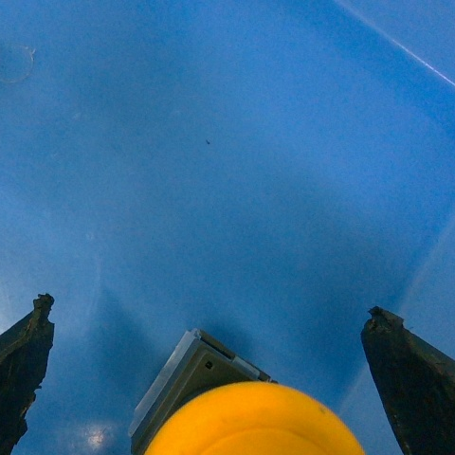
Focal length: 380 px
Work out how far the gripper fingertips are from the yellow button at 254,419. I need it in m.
Approximately 0.04 metres.
